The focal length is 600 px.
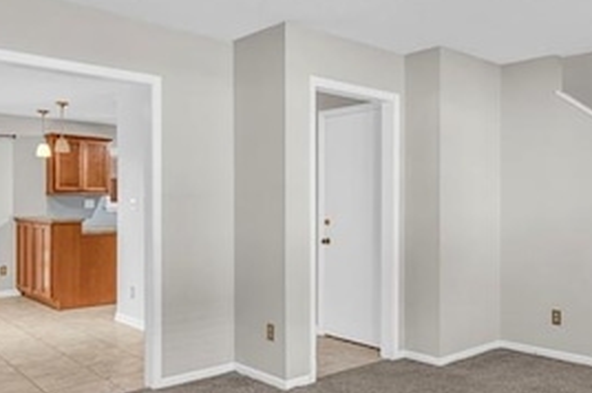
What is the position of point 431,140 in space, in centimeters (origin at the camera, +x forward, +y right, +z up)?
(450, 103, 42)

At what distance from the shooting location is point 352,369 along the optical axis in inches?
169

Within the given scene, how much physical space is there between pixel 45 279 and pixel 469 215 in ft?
16.2

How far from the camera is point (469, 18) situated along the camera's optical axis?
3.76m

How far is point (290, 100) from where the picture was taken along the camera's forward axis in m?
3.89

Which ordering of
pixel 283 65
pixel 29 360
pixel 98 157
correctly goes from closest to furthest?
pixel 283 65 → pixel 29 360 → pixel 98 157

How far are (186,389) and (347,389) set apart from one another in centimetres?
102

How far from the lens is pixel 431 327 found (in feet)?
14.6

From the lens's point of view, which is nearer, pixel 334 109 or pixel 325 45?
pixel 325 45

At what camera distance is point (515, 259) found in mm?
4829

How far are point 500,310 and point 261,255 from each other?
2180 millimetres

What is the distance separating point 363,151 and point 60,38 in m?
2.46

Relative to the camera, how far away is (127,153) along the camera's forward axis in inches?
236

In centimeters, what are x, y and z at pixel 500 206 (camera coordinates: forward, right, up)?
(494, 171, -9)

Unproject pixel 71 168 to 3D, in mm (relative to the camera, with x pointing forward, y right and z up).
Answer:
(8002, -2882, 350)

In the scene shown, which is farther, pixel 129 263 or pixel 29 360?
pixel 129 263

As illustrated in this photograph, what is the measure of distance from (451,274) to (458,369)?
27.4 inches

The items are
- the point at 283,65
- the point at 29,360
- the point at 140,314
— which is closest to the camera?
the point at 283,65

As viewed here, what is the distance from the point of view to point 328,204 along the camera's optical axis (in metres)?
5.37

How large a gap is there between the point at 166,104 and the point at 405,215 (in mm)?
1968

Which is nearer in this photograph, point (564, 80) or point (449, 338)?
point (449, 338)

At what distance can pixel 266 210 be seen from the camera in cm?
402

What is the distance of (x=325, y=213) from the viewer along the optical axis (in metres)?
5.39
